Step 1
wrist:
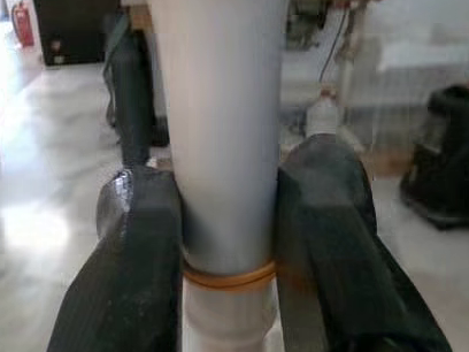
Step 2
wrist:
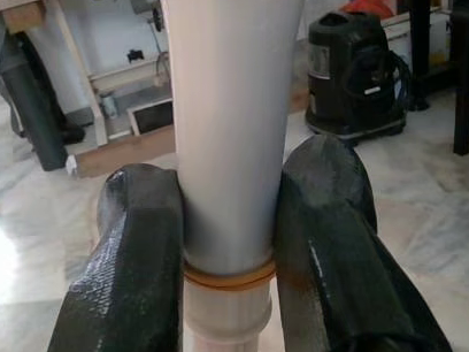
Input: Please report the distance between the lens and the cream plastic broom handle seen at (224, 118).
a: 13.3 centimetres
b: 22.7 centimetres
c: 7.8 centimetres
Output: c
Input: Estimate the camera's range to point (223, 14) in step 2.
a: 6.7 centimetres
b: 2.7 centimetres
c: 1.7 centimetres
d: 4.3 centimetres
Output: a
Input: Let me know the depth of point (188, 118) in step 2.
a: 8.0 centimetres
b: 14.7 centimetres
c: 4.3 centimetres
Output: a
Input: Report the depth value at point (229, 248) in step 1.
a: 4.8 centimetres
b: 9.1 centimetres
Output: b
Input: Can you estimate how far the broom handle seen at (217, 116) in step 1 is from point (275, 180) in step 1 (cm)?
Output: 2.1 centimetres
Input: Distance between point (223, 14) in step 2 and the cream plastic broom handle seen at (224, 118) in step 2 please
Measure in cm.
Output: 1.7 centimetres
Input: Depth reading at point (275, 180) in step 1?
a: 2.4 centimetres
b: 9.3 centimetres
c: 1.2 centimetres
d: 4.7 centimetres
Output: b
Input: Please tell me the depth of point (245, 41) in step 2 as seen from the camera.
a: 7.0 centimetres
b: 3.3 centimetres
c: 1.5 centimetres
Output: a
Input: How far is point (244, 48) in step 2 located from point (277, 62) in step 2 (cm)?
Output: 0.7 centimetres
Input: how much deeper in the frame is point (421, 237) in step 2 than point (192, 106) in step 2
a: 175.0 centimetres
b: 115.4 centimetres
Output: b
